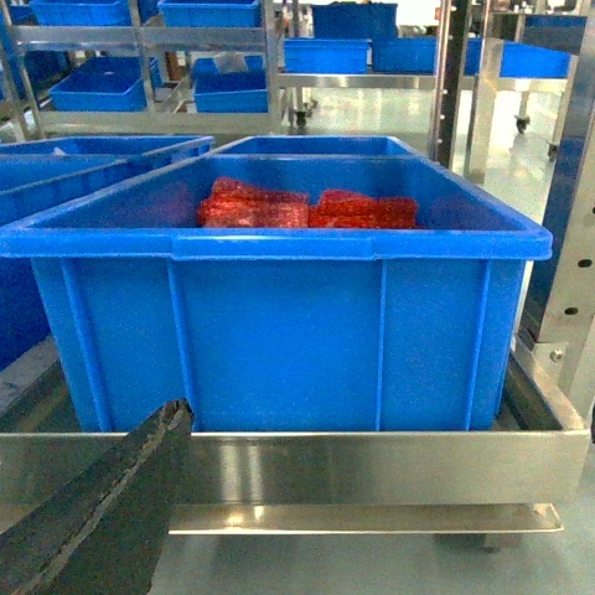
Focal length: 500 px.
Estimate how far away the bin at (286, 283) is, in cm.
32.4
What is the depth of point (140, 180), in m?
0.51
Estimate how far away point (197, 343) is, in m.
0.34
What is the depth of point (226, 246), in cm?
29.5
